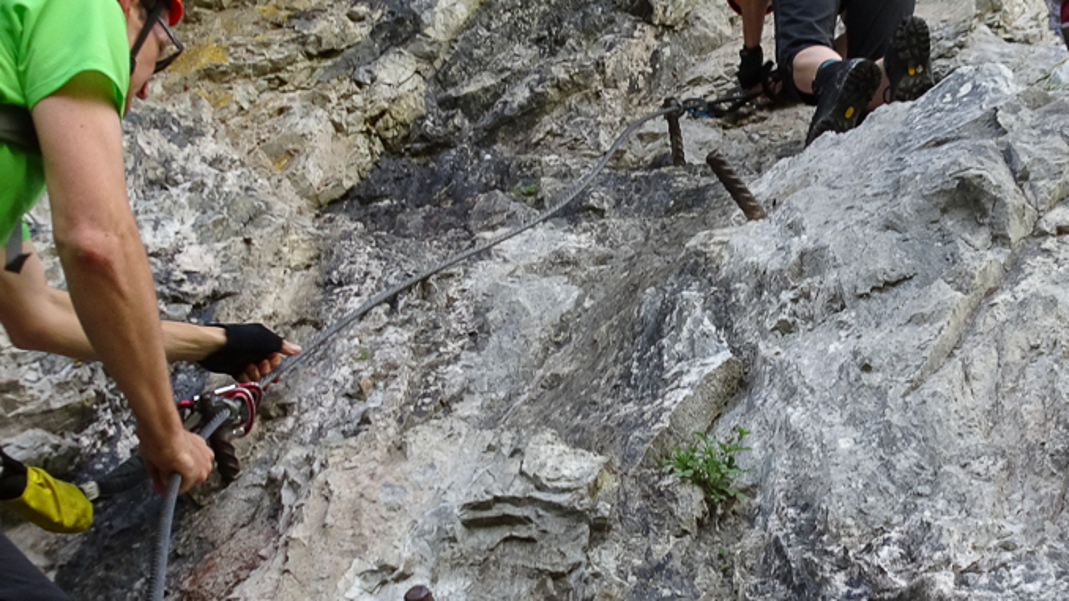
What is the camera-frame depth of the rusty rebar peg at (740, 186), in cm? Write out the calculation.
Opposite edges: (709, 154), (761, 219)
True span across the line of sight ≈ 31.1 cm
Apparent span = sqrt((761 - 709)^2 + (219 - 154)^2) = 83 px
Focal length ≈ 1230 px
Depth = focal length * true span / apparent span = 1230 * 31.1 / 83 = 460.9 cm
